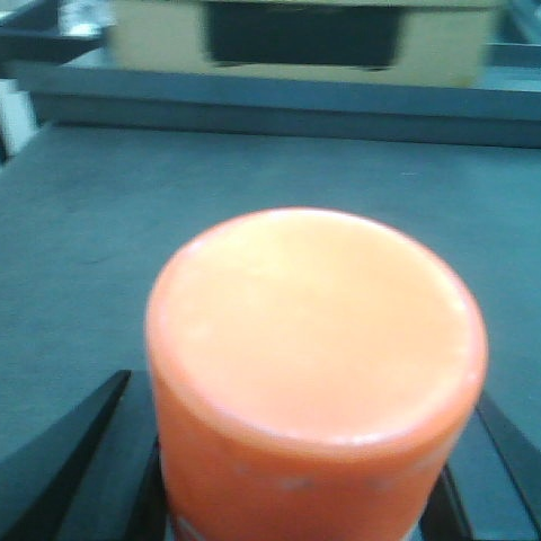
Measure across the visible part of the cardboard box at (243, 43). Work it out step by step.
Actual size ≈ 46.9 cm
Opposite edges: (112, 43), (486, 43)
Size in the image = 486 − 112 = 374 px
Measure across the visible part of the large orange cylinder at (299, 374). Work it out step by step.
Actual size ≈ 4.6 cm
Opposite edges: (151, 374), (484, 374)
Size in the image = 484 − 151 = 333 px
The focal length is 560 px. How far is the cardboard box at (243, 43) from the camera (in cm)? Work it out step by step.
Distance = focal length × actual size / size in the image = 560 × 46.9 / 374 = 70.2 cm
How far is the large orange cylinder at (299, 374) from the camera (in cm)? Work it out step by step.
Distance = focal length × actual size / size in the image = 560 × 4.6 / 333 = 7.7 cm
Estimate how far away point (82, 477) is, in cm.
8.0
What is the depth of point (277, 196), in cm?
63.6
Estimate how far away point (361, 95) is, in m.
0.70
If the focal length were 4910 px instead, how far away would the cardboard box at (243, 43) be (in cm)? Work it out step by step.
Distance = focal length × actual size / size in the image = 4910 × 46.9 / 374 = 615.7 cm
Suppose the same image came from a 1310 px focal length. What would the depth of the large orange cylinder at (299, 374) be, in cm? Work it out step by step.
Distance = focal length × actual size / size in the image = 1310 × 4.6 / 333 = 18.1 cm
